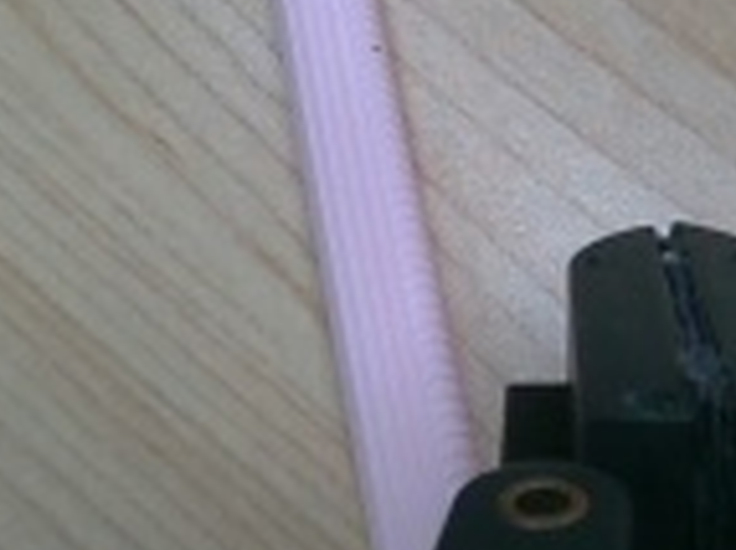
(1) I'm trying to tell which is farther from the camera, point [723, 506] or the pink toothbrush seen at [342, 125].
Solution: The pink toothbrush seen at [342, 125].
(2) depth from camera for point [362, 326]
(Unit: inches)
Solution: 5.2 inches.
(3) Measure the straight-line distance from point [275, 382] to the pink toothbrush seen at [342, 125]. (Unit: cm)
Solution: 3.2 centimeters.
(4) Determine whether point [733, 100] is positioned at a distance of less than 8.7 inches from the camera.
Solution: Yes.
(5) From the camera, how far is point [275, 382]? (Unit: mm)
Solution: 132 millimeters.
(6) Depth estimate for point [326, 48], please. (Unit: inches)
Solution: 5.6 inches.
